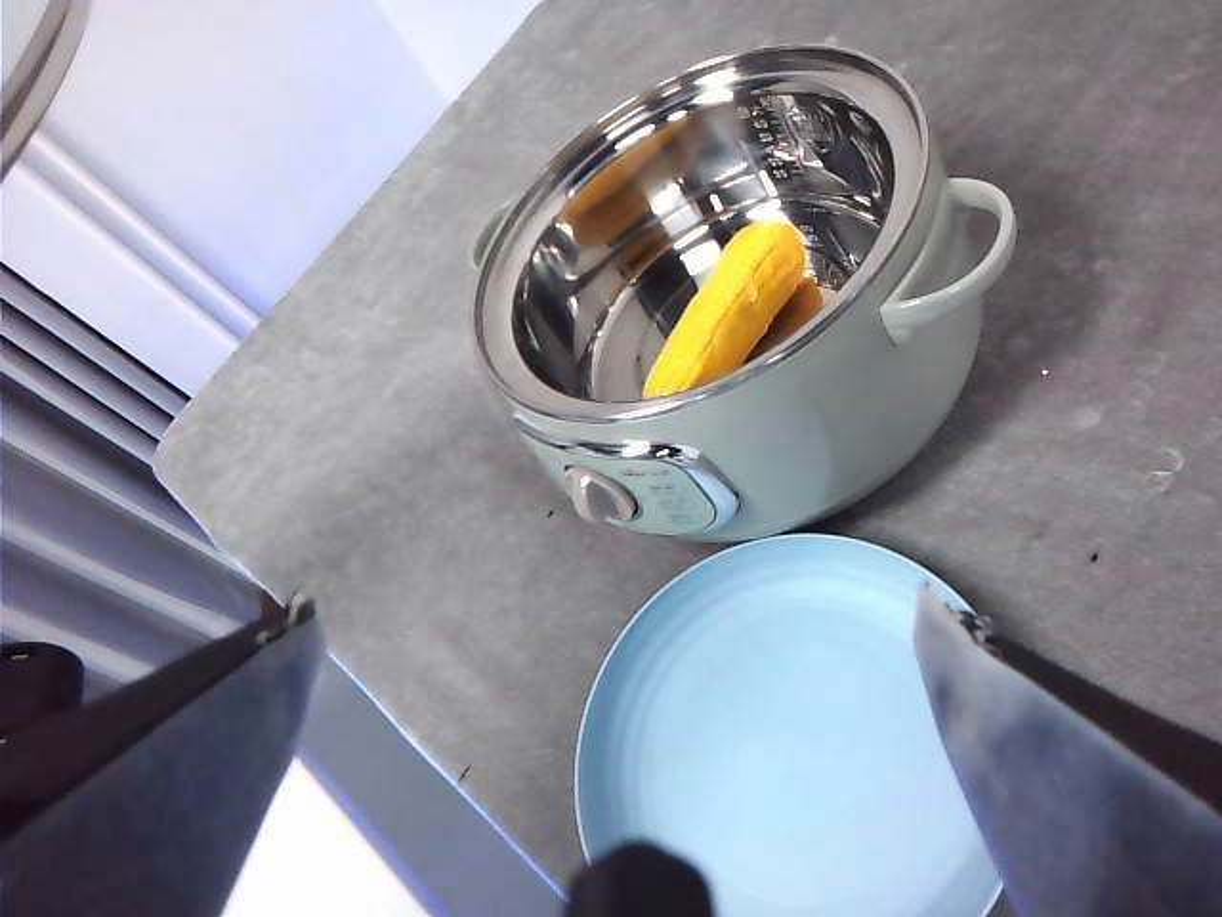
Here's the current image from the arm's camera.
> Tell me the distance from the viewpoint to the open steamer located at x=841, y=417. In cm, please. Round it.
Approximately 37 centimetres.
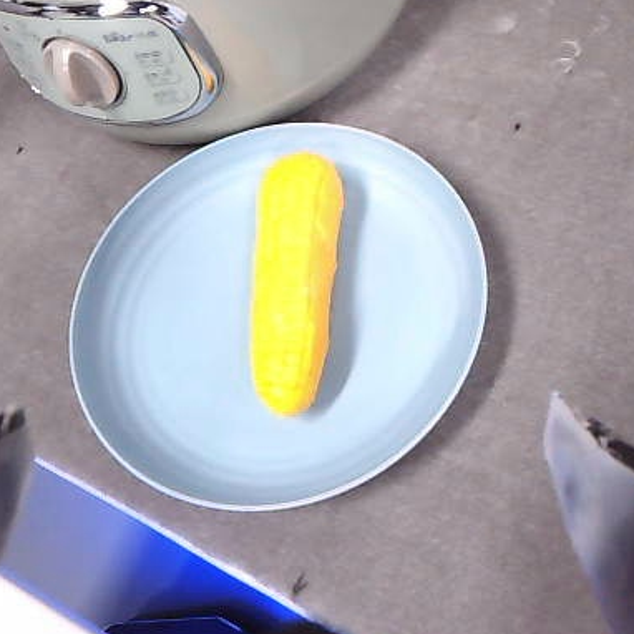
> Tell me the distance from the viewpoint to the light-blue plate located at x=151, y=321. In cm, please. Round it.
Approximately 39 centimetres.
